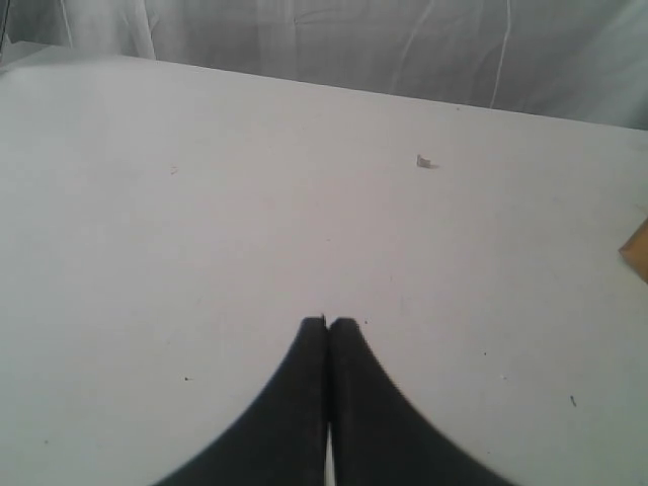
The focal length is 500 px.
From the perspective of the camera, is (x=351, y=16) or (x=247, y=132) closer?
(x=247, y=132)

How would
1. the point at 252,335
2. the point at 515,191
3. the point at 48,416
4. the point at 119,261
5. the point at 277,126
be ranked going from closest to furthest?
1. the point at 48,416
2. the point at 252,335
3. the point at 119,261
4. the point at 515,191
5. the point at 277,126

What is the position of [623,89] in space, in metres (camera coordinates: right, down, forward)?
(0.412, -0.179, 0.689)

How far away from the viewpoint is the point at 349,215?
0.435m

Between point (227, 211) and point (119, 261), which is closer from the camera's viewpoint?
point (119, 261)

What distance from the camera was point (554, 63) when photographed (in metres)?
0.692

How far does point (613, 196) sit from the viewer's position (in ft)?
1.673

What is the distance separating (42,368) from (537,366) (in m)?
0.293

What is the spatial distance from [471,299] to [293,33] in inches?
21.21

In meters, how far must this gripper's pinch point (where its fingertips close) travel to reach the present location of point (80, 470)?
0.184

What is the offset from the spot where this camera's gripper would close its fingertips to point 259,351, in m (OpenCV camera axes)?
(-0.039, 0.048, 0.184)

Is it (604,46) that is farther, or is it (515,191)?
(604,46)

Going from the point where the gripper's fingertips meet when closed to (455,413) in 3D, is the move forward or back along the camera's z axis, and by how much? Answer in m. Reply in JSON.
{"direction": "forward", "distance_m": 0.161}

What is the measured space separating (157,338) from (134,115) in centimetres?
34.3

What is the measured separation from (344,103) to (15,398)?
0.503 metres

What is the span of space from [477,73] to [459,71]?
0.084 ft

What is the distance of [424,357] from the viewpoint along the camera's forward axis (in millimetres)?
312

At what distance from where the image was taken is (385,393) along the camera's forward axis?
0.273ft

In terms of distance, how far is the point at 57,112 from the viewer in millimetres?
556

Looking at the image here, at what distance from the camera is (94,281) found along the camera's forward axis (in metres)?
0.341

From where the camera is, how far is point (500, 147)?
586 mm

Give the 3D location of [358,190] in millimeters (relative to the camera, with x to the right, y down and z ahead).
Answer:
(35, -28, 471)

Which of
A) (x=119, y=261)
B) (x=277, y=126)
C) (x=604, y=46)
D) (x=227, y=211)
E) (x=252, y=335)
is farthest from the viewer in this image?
(x=604, y=46)

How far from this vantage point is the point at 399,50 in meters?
0.726

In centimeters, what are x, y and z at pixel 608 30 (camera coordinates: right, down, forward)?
(37.3, -24.8, 65.7)

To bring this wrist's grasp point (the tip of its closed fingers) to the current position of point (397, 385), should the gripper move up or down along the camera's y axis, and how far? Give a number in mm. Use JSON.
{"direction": "down", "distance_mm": 64}

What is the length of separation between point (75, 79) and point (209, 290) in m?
0.446
